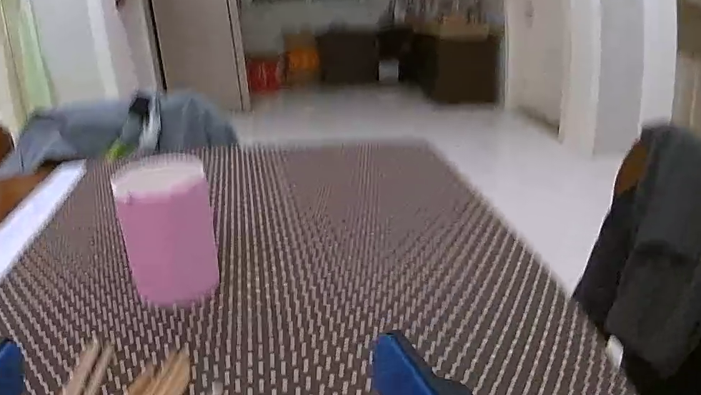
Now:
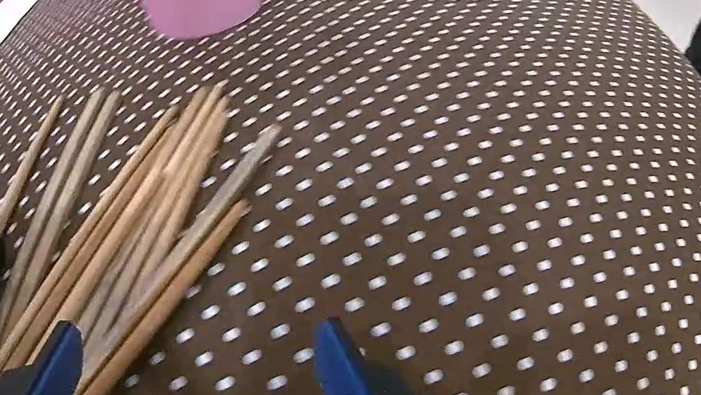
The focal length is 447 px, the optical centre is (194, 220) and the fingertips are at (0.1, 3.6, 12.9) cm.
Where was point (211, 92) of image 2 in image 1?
[180, 352]
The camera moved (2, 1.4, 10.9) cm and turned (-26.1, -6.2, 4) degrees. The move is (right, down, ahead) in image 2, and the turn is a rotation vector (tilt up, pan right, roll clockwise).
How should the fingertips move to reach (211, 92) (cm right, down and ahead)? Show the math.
Match in image 1: (180, 352)
Lens distortion: too large to triangulate
Depth ≈ 23.7 cm
Right of the camera ≈ 0.9 cm
Down from the camera ≈ -7.0 cm
Offset = (right, down, depth) − fingertips = (0.9, -7.0, 23.7) − (0.1, 3.6, 12.9) = (0.8, -10.6, 10.8) cm
Between the fingers? no
